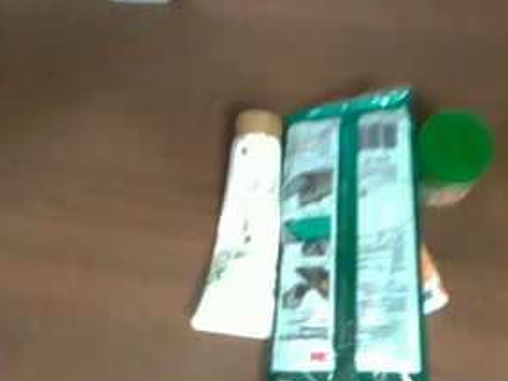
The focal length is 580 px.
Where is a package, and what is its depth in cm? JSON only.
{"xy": [349, 336], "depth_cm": 47.7}
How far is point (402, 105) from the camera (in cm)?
56.9
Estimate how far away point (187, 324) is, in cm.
54.1
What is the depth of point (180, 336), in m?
0.536
